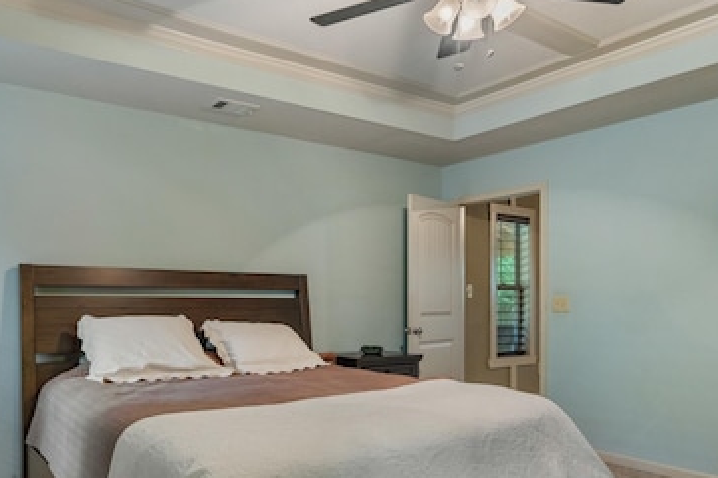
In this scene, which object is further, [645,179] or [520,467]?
[645,179]

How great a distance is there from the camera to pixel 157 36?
2.94 metres

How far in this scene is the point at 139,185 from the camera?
11.0 ft

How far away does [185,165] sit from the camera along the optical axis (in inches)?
141

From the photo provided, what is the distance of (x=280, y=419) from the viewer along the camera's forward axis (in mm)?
1784

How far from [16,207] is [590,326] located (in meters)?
3.88

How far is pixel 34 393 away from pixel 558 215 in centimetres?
379

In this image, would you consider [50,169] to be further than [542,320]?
No

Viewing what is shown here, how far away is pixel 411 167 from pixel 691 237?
2.09 metres

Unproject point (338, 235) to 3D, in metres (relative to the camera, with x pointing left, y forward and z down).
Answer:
(0.20, 4.45, -0.02)

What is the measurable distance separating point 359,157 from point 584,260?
1826 mm

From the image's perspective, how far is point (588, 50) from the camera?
11.9ft

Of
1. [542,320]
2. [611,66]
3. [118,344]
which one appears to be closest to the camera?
[118,344]

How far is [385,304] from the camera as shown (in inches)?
186

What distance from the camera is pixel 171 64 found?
2982mm

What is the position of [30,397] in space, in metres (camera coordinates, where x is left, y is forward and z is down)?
(1.79, 2.68, 0.86)

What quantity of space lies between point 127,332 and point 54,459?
2.53 ft

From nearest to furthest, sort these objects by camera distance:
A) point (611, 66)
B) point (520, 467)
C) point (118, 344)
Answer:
point (520, 467)
point (118, 344)
point (611, 66)

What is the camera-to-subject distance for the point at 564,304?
14.4 ft

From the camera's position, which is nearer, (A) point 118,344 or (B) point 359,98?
(A) point 118,344

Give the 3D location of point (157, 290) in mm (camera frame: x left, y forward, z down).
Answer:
(1297, 3351, 328)

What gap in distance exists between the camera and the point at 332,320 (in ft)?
14.2

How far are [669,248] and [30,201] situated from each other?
12.9 feet
